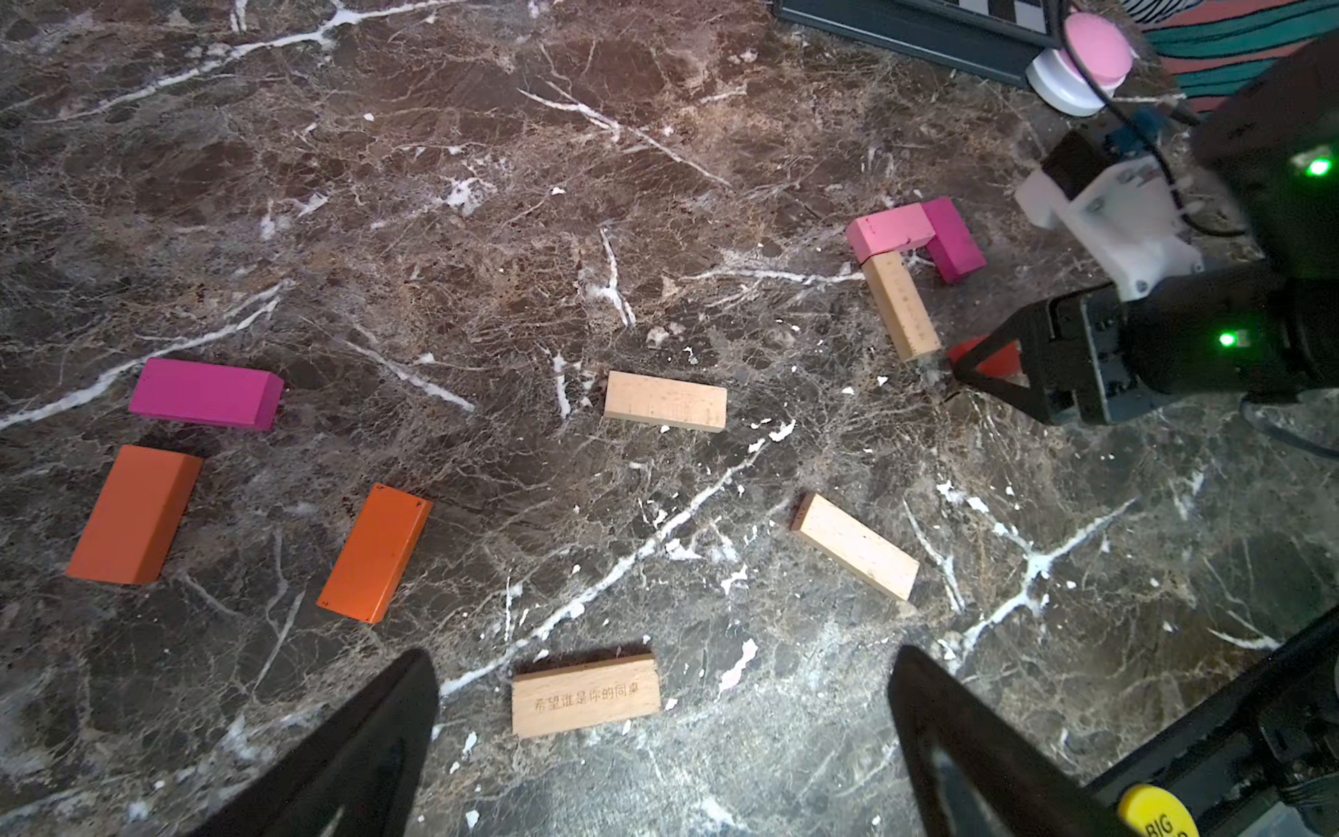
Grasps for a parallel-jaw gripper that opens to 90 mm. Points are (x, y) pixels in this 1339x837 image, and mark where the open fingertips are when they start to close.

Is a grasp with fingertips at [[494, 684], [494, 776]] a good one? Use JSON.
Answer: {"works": false, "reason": "misses"}

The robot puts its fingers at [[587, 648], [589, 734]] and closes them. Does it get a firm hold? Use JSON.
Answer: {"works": true}

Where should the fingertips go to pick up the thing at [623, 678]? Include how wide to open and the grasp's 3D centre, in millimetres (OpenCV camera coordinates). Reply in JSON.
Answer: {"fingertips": [[585, 638], [592, 744]], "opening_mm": 48, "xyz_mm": [-36, 142, 250]}

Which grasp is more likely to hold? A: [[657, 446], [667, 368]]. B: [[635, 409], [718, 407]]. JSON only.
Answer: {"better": "A", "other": "too_narrow"}

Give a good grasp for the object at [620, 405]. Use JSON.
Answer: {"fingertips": [[660, 445], [668, 369]]}

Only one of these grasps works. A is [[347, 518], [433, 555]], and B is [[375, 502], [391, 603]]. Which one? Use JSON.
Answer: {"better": "A", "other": "too_narrow"}

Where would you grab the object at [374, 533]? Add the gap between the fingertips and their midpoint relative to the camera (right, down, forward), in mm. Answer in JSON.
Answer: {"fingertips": [[335, 535], [429, 568]], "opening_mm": 52, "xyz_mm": [-147, 73, 252]}

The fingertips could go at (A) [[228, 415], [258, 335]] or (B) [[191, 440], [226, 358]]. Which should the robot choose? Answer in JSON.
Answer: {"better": "B", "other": "finger_hits_object"}

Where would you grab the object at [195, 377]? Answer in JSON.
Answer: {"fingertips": [[131, 387], [298, 409]]}

